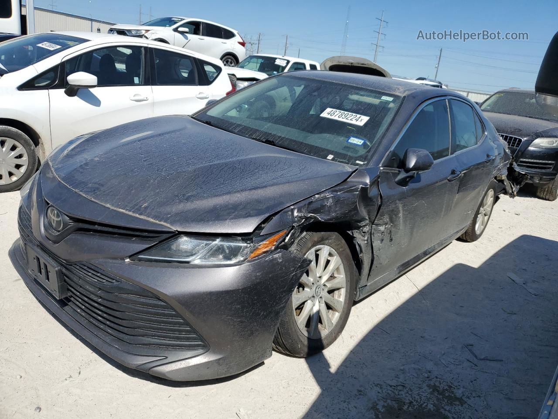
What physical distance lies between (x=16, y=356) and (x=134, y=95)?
11.9ft

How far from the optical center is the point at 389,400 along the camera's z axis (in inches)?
104

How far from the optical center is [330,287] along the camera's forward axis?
2.84 metres

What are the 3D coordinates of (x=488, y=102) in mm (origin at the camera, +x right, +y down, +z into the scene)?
(4170, -2122, 9492)

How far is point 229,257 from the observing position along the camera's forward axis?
86.5 inches

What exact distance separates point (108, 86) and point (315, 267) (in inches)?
149

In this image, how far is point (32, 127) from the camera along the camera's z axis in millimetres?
4777

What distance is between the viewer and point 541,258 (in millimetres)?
5234

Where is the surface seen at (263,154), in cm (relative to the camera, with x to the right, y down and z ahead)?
(-10, -34, 296)

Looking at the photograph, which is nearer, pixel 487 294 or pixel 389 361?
pixel 389 361

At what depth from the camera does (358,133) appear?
126 inches

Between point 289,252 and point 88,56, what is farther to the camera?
point 88,56

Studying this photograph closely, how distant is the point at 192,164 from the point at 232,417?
1.35 m

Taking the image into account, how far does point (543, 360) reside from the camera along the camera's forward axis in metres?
3.26

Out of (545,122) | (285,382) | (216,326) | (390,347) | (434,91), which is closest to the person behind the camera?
(216,326)

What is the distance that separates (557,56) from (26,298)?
330 cm

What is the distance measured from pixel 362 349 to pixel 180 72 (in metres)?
4.34

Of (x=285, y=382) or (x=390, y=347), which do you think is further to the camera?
(x=390, y=347)

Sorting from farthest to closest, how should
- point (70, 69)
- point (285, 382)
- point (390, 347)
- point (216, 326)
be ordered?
1. point (70, 69)
2. point (390, 347)
3. point (285, 382)
4. point (216, 326)

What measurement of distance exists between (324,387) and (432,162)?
1.58 m

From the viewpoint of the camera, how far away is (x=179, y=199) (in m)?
2.33

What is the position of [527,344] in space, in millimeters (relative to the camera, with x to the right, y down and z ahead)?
(1801, 974, 3453)

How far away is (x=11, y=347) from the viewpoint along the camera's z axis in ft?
8.54
